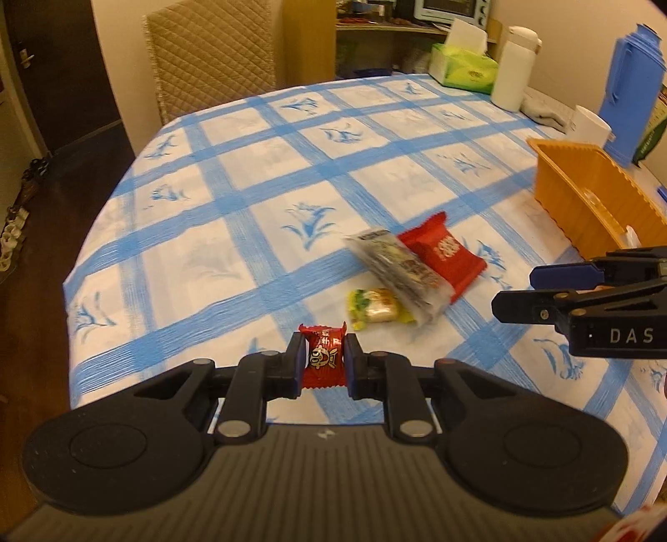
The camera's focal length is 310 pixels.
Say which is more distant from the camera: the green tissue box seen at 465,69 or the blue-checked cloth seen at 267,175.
green tissue box

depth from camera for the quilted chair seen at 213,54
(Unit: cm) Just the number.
82.0

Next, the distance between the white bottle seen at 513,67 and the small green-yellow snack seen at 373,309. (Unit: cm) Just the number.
56.9

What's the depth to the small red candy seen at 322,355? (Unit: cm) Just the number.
14.0

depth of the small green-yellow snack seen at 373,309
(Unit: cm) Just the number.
21.6

